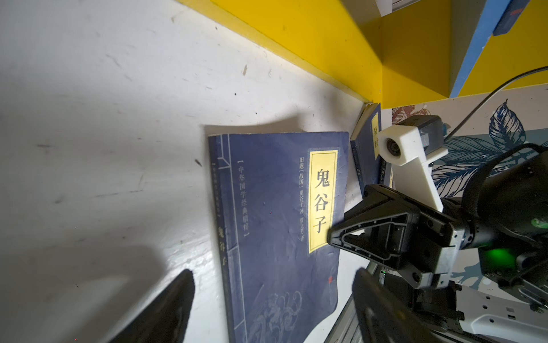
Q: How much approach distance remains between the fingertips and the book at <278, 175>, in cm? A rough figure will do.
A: 6 cm
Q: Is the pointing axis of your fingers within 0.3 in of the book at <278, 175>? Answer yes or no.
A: no
